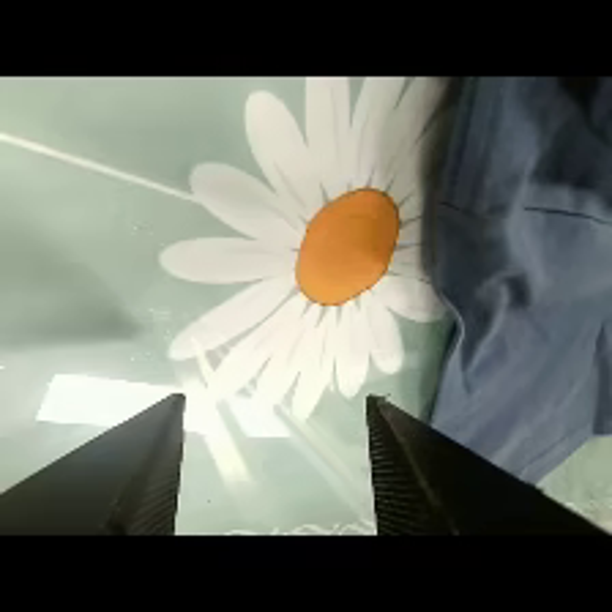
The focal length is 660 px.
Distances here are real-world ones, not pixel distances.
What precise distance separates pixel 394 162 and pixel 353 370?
0.254 ft

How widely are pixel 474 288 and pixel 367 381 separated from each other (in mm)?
52

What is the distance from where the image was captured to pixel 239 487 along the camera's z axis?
230 mm

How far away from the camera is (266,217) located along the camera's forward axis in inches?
7.14

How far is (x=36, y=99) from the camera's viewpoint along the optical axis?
0.444 ft

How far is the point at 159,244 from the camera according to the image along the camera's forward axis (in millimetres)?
167

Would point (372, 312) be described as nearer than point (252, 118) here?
No

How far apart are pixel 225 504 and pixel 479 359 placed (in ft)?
0.398

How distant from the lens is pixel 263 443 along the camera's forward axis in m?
0.227

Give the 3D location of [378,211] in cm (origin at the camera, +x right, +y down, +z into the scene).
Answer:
(2.9, -3.3, 20.5)

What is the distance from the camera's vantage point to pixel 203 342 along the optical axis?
190 millimetres

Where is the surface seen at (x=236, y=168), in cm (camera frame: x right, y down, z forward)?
(-1.3, -3.8, 16.9)

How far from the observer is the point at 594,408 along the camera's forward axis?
0.376 m

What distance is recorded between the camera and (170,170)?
159 mm

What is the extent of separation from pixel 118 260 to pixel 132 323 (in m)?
0.019

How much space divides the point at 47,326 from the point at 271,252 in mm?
65

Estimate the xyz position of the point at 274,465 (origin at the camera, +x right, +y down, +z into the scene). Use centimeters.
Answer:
(-0.4, 5.4, 23.8)

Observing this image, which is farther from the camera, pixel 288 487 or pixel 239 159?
pixel 288 487

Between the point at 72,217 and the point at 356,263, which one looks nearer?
the point at 72,217

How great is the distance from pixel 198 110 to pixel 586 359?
26.3 centimetres

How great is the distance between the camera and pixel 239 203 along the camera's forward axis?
0.571 feet
